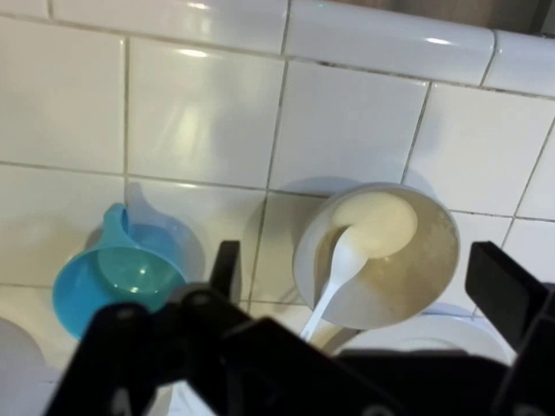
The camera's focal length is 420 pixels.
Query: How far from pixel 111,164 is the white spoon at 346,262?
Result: 202 mm
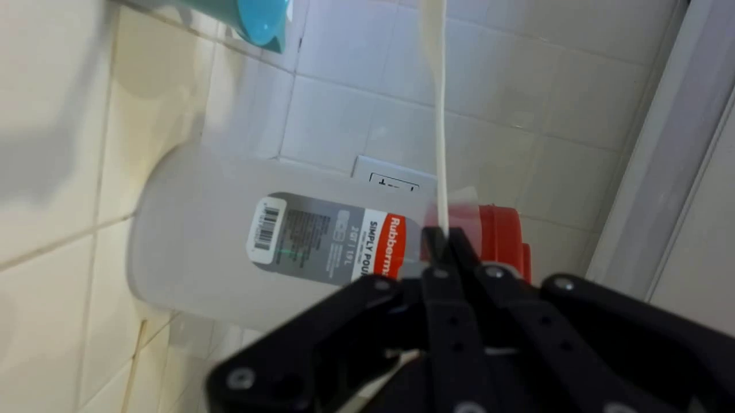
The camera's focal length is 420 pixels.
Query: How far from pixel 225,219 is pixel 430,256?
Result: 156 mm
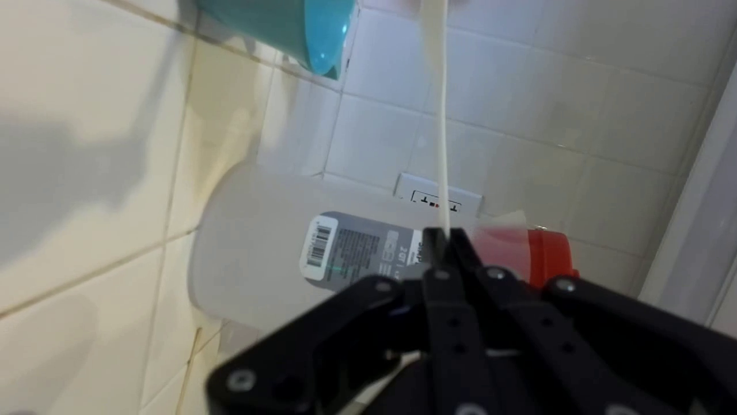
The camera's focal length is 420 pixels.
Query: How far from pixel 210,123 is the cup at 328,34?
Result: 87 mm
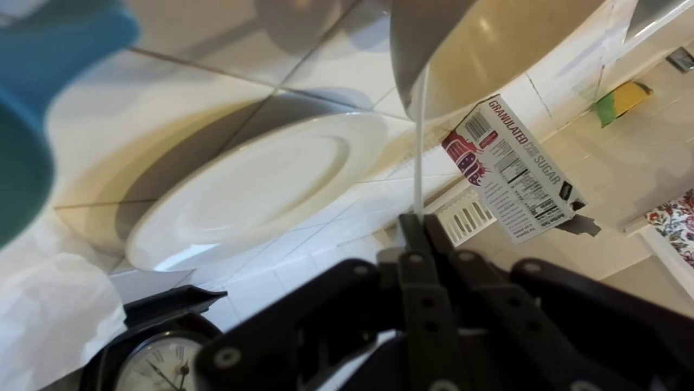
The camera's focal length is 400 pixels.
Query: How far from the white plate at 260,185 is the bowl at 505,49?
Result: 196 mm
